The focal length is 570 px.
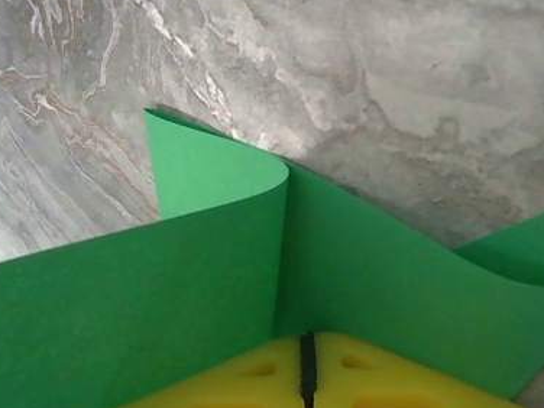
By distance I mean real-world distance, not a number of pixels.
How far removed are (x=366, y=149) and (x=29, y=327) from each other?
44 millimetres

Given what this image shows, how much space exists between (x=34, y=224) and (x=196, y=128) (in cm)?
12.4

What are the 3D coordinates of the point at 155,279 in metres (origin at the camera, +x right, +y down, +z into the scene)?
(-0.014, 0.009, 0.072)

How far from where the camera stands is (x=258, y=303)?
8.6 cm

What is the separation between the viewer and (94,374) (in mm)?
70

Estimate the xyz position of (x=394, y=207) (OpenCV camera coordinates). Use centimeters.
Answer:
(1.6, 0.0, 7.2)

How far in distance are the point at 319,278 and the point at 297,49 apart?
0.111 ft

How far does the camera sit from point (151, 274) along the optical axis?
71 mm

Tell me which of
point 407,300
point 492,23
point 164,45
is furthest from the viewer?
point 164,45

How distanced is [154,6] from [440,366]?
72 millimetres

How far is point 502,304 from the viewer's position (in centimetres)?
6.3

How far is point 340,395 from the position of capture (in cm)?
7.2

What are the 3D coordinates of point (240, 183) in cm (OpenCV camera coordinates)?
(-0.5, -0.4, 9.2)

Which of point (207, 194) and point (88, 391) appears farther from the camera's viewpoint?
point (207, 194)

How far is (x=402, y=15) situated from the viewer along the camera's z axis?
59 millimetres

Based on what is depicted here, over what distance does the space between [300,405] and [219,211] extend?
0.03 meters

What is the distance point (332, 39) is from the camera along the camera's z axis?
68mm

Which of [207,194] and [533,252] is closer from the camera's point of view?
[533,252]

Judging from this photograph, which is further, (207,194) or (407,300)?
(207,194)

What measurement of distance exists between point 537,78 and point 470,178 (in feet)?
0.05

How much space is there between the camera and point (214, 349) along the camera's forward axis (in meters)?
0.08

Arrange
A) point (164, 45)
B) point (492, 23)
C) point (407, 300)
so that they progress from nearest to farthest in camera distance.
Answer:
point (492, 23) → point (407, 300) → point (164, 45)

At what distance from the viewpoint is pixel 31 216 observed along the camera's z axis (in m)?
0.20
